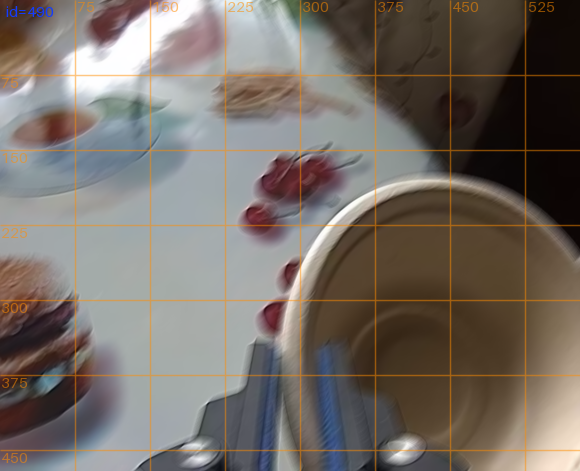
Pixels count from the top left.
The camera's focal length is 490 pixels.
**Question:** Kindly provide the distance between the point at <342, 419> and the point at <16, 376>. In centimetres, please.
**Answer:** Best guess: 16.1 centimeters.

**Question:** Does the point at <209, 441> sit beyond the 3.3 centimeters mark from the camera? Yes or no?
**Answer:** Yes.

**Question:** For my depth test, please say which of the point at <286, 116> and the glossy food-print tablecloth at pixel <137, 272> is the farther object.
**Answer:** That would be the point at <286, 116>.

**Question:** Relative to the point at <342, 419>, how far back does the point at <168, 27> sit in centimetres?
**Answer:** Depth difference is 23.9 centimeters.

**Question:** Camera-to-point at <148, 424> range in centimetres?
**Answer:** The depth is 19.3 centimeters.

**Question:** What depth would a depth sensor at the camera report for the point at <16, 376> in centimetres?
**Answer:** That's 18.3 centimeters.

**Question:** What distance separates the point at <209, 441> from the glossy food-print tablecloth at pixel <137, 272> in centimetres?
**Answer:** About 15.8 centimeters apart.

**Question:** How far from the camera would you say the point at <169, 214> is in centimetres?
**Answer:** Estimated at 25.1 centimeters.

